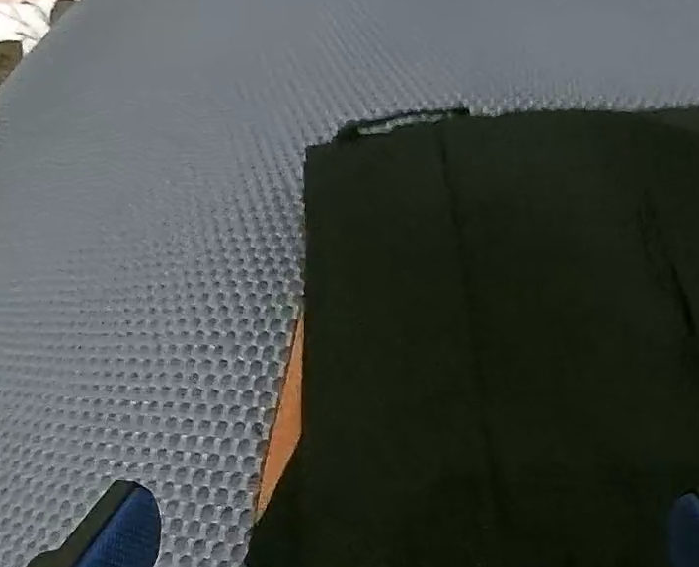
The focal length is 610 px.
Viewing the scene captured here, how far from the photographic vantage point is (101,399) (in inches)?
7.55

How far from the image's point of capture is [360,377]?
0.160 m

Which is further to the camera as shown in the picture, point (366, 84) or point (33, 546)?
point (366, 84)

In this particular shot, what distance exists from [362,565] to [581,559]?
51mm

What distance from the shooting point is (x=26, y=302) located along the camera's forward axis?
8.92 inches

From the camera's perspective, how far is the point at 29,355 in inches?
8.22

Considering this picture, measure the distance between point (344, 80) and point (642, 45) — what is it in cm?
15.9

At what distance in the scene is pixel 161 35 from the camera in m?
0.356

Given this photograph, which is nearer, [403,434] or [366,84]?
[403,434]

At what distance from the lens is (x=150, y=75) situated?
1.061 ft

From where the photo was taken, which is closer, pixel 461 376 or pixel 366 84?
pixel 461 376

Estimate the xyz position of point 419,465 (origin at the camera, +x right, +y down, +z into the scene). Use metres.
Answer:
(0.017, 0.044, 0.143)

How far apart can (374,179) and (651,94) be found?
0.488 ft

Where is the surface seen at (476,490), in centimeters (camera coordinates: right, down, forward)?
(3.0, 4.9, 13.6)

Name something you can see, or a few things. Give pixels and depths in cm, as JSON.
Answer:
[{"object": "grey textured mat", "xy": [114, 255], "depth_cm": 23.4}]

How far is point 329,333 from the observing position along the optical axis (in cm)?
17.0

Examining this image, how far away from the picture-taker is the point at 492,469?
0.457ft

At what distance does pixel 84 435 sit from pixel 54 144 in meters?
0.183
